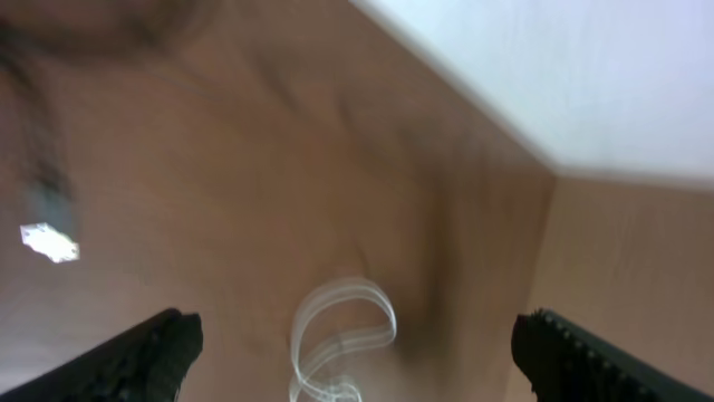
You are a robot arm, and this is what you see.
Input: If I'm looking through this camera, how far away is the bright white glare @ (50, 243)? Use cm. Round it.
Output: 21 cm
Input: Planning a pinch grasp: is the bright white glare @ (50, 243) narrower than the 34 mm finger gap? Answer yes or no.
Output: yes
